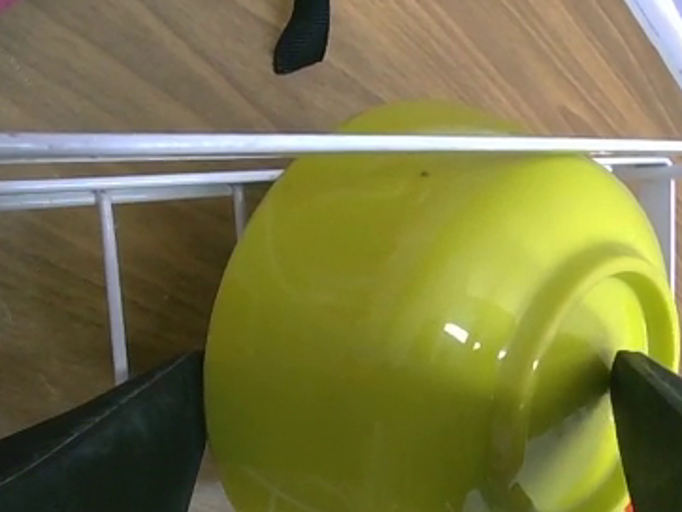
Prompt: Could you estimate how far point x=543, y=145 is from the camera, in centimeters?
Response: 13.1cm

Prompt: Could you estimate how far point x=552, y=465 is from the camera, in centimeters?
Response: 13.2cm

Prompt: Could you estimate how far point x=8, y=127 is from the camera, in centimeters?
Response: 17.2cm

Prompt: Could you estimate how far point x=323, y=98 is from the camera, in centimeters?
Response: 22.3cm

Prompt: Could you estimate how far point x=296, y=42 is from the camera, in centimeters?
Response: 21.1cm

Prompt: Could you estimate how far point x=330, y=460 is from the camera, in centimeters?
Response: 12.5cm

